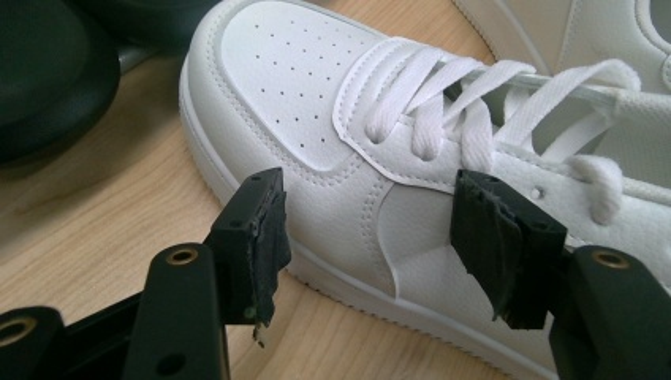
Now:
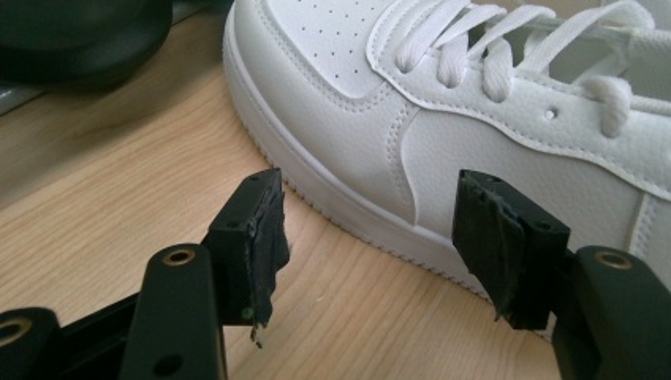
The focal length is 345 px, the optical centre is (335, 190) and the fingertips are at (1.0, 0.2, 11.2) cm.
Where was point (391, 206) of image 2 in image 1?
[370, 280]
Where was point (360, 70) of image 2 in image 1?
[327, 139]
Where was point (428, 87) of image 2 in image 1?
[402, 160]
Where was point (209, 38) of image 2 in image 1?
[167, 83]
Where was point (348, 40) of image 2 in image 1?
[313, 103]
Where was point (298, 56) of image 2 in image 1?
[258, 123]
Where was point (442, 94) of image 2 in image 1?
[418, 167]
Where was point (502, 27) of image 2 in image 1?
[479, 88]
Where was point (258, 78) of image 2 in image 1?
[217, 145]
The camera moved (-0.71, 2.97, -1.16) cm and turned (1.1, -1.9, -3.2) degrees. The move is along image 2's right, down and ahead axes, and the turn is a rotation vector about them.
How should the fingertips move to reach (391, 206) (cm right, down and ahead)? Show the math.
Same point in image 1: (370, 280)
Lens distortion: small
With the camera's turn undone = (370, 280) rotated by (-1.1, 1.9, 3.2) degrees = (376, 290)
Parallax in y = 290 − 206 = 84 px
Pixels from centre = 290 − 190 = 100 px
Depth = (focal length × move down − pixels from centre × move ahead) / parallax = (345 × 2.97 − 100 × (-1.16)) / 84 = (1024.65 − (-116)) / 84 = 1140.65 / 84 = 13.6 cm
Right of the camera = (x − centre x) × depth / focal length = (391 − 335) × 13.6 / 345 = 2.2 cm
Down from the camera = (y − centre y) × depth / focal length = (206 − 190) × 13.6 / 345 = 0.6 cm
From the fingertips = (right, down, depth) − fingertips = (2.2, 0.6, 13.6) − (1.0, 0.2, 11.2) = (1.2, 0.4, 2.4) cm
Would the fingertips close on that exact spot? no
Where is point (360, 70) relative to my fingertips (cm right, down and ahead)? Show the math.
Same point in image 1: (327, 139)
Lens distortion: small
With the camera's turn undone = (327, 139) rotated by (-1.1, 1.9, 3.2) degrees = (341, 146)
Parallax in y = 146 − 70 = 76 px
Pixels from centre = 146 − 190 = -44 px
Depth = (focal length × move down − pixels from centre × move ahead) / parallax = (345 × 2.97 − (-44) × (-1.16)) / 76 = (1024.65 − 51.04) / 76 = 973.61 / 76 = 12.8 cm
Right of the camera = (x − centre x) × depth / focal length = (360 − 335) × 12.8 / 345 = 0.9 cm
Down from the camera = (y − centre y) × depth / focal length = (70 − 190) × 12.8 / 345 = -4.5 cm
From the fingertips = (right, down, depth) − fingertips = (0.9, -4.5, 12.8) − (1.0, 0.2, 11.2) = (-0.1, -4.7, 1.6) cm
Would the fingertips close on that exact spot? no
